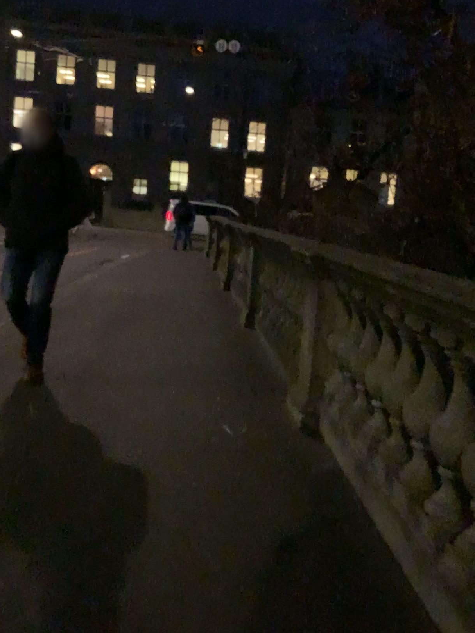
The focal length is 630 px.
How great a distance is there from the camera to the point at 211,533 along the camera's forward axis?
2.50 metres

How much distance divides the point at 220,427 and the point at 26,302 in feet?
5.61

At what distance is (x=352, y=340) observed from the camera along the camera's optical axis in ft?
11.3

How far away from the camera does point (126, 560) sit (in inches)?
90.6

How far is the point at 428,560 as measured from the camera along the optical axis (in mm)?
2165

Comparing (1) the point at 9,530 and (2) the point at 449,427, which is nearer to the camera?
(2) the point at 449,427

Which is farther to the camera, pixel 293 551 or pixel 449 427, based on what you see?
pixel 293 551

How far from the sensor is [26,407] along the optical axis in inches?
151

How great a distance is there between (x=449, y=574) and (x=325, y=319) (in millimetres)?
2041

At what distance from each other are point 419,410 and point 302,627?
0.93m

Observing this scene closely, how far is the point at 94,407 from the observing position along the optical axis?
3928 millimetres

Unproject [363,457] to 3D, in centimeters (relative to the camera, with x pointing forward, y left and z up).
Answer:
(299, -60, -67)

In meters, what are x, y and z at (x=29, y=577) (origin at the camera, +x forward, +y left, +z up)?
(2.18, 0.70, -0.88)

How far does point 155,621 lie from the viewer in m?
1.97

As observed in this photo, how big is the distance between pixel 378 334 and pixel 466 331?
4.05ft

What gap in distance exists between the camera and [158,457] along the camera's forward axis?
322 centimetres

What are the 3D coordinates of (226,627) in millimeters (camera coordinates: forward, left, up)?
(1954, 34, -947)

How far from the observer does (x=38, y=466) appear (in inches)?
120

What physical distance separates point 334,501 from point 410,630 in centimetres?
87

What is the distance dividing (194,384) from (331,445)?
1.51 m
